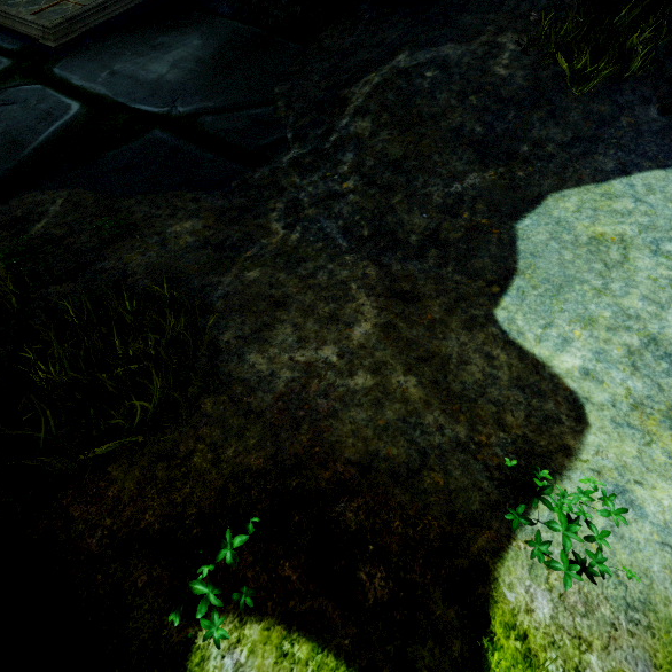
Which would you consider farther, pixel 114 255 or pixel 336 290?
pixel 114 255

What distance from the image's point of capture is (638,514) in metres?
2.08

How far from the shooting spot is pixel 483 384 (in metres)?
2.60

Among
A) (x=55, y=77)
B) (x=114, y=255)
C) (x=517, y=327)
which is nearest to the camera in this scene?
(x=517, y=327)

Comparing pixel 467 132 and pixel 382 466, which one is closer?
pixel 382 466

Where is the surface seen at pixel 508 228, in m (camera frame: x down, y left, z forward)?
(-1.01, -1.61, 3.47)

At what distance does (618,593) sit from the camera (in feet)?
6.04

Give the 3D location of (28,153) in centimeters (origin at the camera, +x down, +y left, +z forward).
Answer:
(-255, 429, 490)

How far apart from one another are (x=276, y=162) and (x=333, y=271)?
2.01 meters

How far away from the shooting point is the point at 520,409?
8.16ft

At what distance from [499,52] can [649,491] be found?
15.1 ft

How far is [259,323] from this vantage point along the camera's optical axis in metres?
3.02

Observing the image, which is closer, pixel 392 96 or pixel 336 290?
pixel 336 290

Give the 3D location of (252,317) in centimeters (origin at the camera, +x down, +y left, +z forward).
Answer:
(-16, 71, 307)

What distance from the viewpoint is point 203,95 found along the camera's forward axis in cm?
537

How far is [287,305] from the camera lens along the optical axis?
314cm

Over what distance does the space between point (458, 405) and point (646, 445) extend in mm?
1126

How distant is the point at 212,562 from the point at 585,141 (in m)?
4.83

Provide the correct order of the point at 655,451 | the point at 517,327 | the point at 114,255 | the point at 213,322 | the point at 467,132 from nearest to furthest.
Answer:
the point at 655,451, the point at 517,327, the point at 213,322, the point at 114,255, the point at 467,132

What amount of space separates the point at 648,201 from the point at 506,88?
1876mm

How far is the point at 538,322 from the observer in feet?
9.41

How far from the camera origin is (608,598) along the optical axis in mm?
1827

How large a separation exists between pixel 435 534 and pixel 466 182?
129 inches
